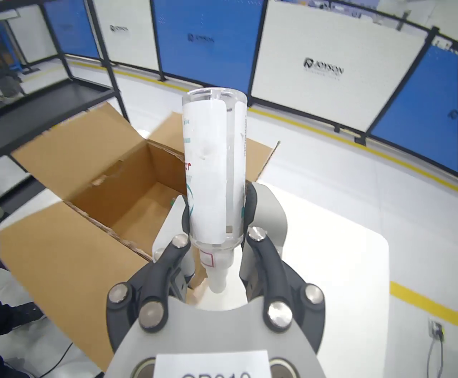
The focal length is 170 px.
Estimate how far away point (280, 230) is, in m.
0.091
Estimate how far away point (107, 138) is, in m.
0.385
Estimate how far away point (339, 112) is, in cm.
197.9
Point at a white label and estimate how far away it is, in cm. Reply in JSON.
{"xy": [205, 168], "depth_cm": 9.4}
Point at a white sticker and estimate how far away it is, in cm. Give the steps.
Pixel: (213, 363)
Edge pixels: (155, 363), (269, 363)
Size in pixels = 269 - 155 = 114 px
True size: about 3.2 cm
Distance = focal length * true size / size in pixels = 170 * 3.2 / 114 = 4.8 cm
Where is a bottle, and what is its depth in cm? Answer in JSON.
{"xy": [234, 143], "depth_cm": 9.4}
